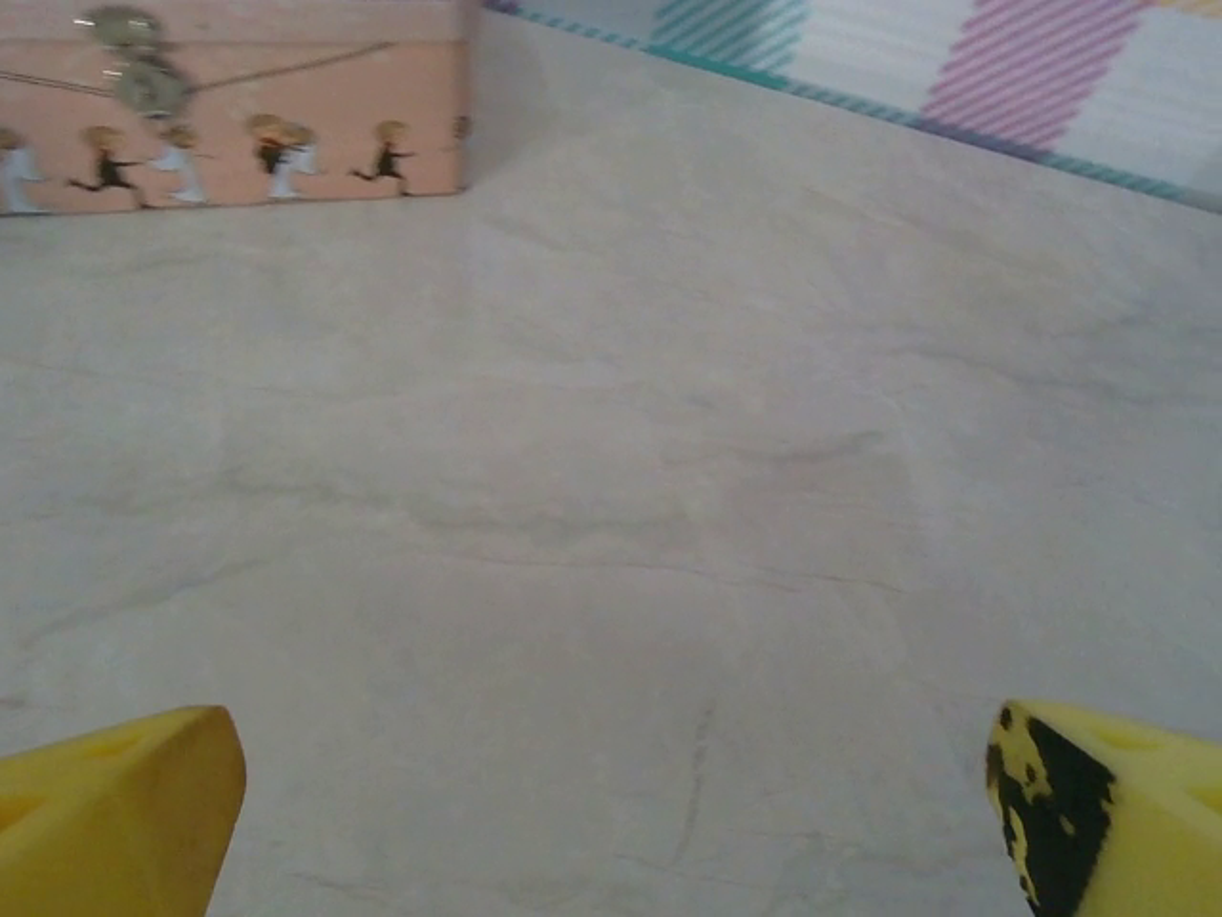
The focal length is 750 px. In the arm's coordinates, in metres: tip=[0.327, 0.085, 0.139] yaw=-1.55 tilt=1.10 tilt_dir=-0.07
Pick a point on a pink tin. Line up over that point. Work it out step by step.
Pink tin: at (159, 104)
Where the gripper would land: (526, 884)
Offset right in the picture ≈ -0.154 m
Offset up in the picture ≈ 0.239 m
Picture right, in the arm's axes = (cos(yaw), sin(yaw)) = (cos(-1.55), sin(-1.55)) = (0.021, -1.000)
Picture up, in the arm's axes = (-sin(yaw), cos(yaw)) = (1.000, 0.021)
Move = offset right * picture right + offset up * picture up = -0.154 * (0.021, -1.000) + 0.239 * (1.000, 0.021) = (0.236, 0.159) m
New position = tip + move = (0.327, 0.085) + (0.236, 0.159) = (0.563, 0.244) m
Length of the move = sqrt(0.236^2 + 0.159^2) = 0.285 m
Already lined up (within 0.02 m)? 0.285 >= 0.02, so no
